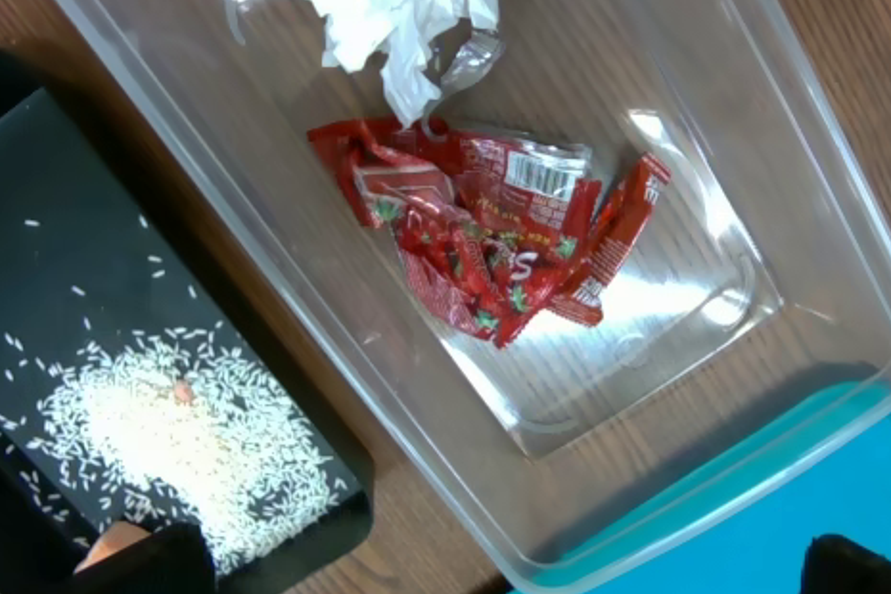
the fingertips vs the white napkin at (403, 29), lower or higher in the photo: lower
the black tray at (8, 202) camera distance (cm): 29.6
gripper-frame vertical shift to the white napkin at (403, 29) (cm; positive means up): 7.3
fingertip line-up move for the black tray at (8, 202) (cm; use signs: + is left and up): (23.9, 0.0)
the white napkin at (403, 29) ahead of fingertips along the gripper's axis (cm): 18.9
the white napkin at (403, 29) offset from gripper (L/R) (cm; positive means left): 3.9
